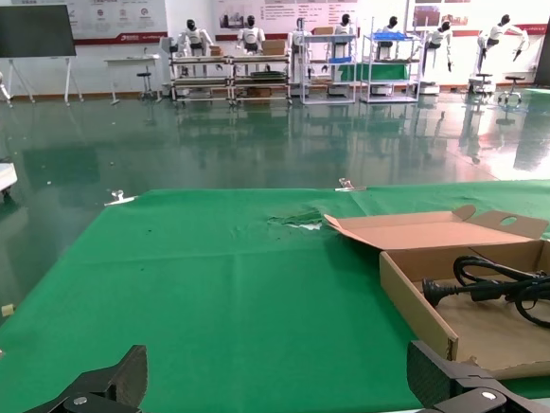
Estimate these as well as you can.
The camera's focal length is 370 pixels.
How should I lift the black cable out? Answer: Grip the coiled bundle firmly and lift it straight up so it clears the sides of the box.
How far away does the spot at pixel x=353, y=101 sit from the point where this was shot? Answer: It's 16.7ft away.
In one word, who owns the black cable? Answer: Unknown
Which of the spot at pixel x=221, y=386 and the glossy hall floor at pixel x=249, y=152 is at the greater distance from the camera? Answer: I'd go with the glossy hall floor at pixel x=249, y=152.
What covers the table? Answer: A green cloth
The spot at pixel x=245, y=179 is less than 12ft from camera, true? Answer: Yes
